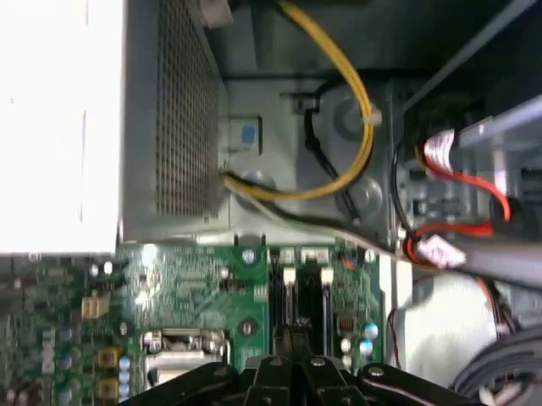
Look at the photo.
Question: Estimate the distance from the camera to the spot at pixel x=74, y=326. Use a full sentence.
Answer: The distance from the camera to the spot at pixel x=74, y=326 is 202 mm.

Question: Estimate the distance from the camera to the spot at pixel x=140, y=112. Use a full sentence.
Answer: The distance from the camera to the spot at pixel x=140, y=112 is 72 mm.

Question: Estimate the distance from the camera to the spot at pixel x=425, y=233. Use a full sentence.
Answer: The distance from the camera to the spot at pixel x=425, y=233 is 158 mm.

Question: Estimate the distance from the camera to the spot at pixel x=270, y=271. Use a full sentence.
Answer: The distance from the camera to the spot at pixel x=270, y=271 is 199 mm.

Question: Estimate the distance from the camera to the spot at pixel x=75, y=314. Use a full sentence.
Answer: The distance from the camera to the spot at pixel x=75, y=314 is 203 mm.

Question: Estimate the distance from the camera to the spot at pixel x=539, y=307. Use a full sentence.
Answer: The distance from the camera to the spot at pixel x=539, y=307 is 148 mm.

